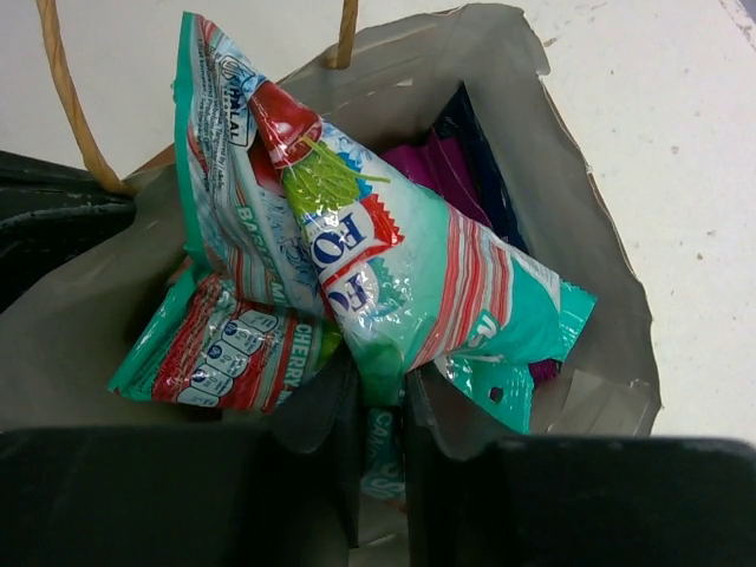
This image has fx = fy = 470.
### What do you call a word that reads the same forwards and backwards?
A palindrome

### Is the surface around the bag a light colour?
Yes, the surface around the bag is white.

### What lateral offset do the fingertips have to make up to be aligned with the teal-pink sweet packet located at x=390, y=278? [centimetres] Use a full sentence.
The left-right offset of the teal-pink sweet packet located at x=390, y=278 with respect to the end effector is 0.2 cm right.

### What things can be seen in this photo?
Candy packets, a grey bag with cord handles, a white surface, black gripper parts

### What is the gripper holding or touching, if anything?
A teal and red Fox's packet

